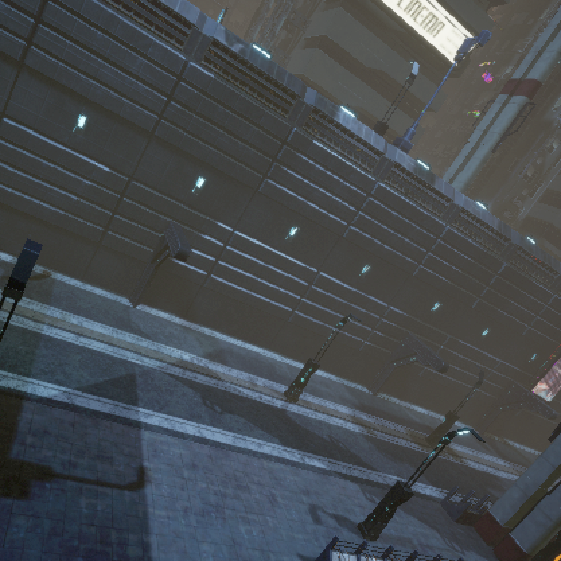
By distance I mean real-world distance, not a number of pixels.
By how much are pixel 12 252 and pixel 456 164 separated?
93.4ft

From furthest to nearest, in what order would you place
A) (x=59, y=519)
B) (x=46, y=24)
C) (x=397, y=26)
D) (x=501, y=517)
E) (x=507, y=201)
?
(x=507, y=201), (x=397, y=26), (x=501, y=517), (x=46, y=24), (x=59, y=519)

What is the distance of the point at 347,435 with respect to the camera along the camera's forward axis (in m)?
23.2

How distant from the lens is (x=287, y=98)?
21.4 meters

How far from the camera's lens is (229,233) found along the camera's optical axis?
22.8 m

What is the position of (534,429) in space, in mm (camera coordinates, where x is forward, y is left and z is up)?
(41204, -21649, -12901)

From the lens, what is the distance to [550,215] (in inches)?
1774

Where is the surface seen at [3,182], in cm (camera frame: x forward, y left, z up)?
(1776, 1249, 444)

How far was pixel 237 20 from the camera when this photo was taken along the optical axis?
179 ft

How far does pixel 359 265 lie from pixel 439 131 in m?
32.8

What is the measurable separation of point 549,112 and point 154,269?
1553 inches

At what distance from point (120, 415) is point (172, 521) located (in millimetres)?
4053

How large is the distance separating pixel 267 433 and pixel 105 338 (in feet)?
26.6

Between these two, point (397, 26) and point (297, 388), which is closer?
point (297, 388)

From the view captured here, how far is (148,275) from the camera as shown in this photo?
70.8 feet

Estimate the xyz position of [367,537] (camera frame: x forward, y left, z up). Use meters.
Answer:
(16.39, -3.04, -9.28)

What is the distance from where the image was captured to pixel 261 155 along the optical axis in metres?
21.7

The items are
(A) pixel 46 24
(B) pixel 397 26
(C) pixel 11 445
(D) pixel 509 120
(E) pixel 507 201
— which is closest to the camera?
(C) pixel 11 445

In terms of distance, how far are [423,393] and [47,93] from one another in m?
31.2

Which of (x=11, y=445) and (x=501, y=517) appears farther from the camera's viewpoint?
(x=501, y=517)

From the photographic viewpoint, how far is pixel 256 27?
38771mm

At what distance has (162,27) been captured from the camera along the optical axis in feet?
59.2

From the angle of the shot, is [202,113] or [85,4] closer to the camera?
[85,4]
